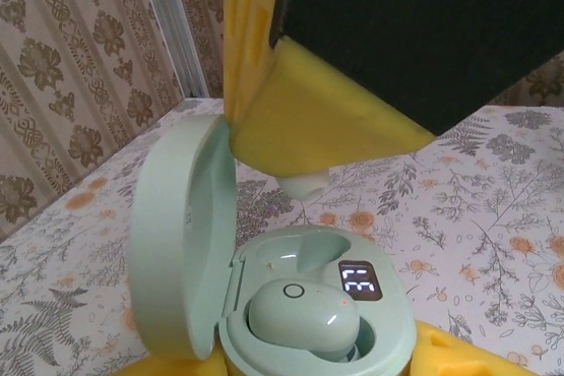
Which is smaller in the real world: the seated earbud or the small display?
Answer:
the small display
When the seated earbud is moved to the charging case located at <185, 282>, does it go right or left in the photo?
Answer:
left
With the charging case located at <185, 282> as the goal, is the required motion of the small display to the left or to the right in the image?
Answer:
left
